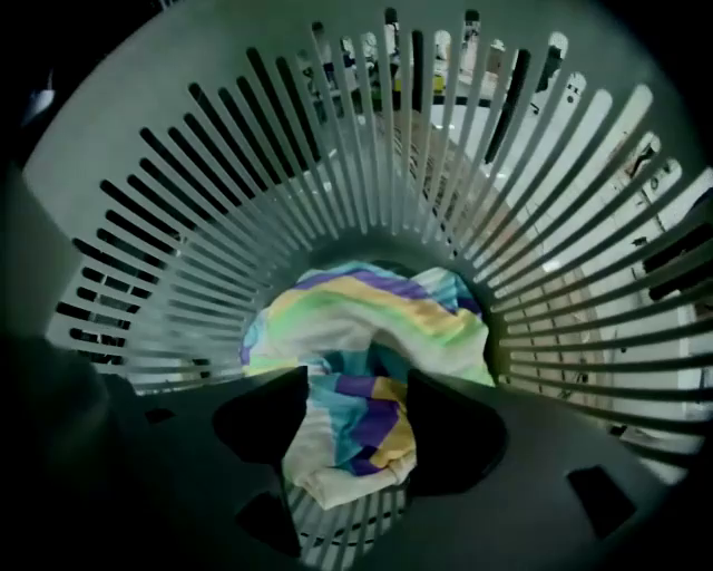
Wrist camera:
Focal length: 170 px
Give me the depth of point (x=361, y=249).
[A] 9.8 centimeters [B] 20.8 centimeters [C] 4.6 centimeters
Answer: [B] 20.8 centimeters
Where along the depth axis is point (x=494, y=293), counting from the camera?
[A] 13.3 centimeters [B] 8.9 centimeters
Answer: [A] 13.3 centimeters
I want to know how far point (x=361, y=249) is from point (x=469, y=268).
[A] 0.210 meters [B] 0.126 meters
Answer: [B] 0.126 meters
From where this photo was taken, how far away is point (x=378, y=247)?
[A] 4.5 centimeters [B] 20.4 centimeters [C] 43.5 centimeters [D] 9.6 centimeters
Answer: [B] 20.4 centimeters
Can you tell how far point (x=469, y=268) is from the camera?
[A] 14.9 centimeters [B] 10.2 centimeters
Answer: [A] 14.9 centimeters
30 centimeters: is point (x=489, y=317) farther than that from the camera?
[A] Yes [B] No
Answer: [B] No
